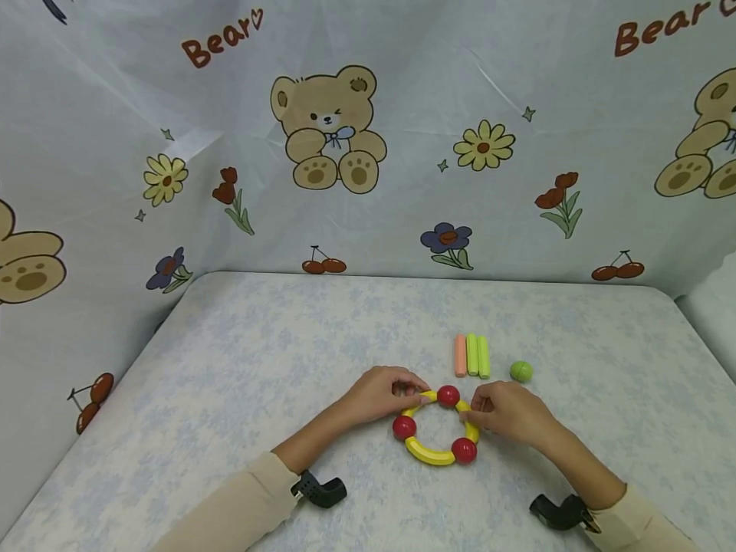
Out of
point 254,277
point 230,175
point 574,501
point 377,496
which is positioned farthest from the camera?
point 254,277

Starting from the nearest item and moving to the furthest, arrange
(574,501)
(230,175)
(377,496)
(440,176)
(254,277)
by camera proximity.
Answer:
(574,501), (377,496), (440,176), (230,175), (254,277)

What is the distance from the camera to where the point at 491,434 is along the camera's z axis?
20.04 inches

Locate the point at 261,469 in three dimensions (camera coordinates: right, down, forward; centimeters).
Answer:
(-12.4, 25.3, 43.4)

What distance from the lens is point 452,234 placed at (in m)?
0.676

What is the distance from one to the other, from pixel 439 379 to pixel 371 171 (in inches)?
16.00

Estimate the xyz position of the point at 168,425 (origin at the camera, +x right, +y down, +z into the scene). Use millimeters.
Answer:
(-297, 248, 561)

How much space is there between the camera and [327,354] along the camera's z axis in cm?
64.2

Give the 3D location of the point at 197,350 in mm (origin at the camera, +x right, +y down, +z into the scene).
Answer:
(-308, 151, 676)

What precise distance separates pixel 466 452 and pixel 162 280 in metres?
0.606

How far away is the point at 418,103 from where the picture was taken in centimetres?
52.6

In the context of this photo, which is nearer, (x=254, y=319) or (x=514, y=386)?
(x=514, y=386)

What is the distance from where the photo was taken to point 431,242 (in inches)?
27.85

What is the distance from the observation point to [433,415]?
53.8 centimetres

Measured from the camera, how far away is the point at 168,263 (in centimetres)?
67.8

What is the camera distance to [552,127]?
0.507m

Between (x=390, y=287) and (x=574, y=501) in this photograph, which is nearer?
(x=574, y=501)

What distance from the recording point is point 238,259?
0.806 meters

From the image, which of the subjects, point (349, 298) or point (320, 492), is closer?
point (320, 492)

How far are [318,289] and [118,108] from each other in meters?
0.452

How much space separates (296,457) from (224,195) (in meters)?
0.531

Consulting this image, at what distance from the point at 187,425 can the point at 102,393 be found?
0.165m

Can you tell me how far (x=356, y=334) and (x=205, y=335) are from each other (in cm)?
28.5
